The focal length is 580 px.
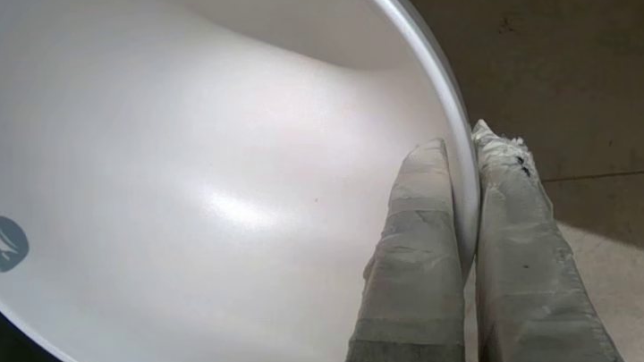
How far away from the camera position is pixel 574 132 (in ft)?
2.178

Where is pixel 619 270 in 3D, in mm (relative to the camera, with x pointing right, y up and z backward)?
(378, -115, -683)

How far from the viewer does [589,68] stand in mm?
641

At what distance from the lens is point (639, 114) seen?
63.4 cm

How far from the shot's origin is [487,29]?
26.37 inches

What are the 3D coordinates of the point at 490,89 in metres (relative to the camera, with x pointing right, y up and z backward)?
(0.207, 0.112, -0.685)

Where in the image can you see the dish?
(171, 146)

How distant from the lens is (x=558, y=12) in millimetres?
638

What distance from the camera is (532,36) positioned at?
2.147ft

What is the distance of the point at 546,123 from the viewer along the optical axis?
2.206 feet

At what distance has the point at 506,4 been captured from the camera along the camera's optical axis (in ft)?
2.151
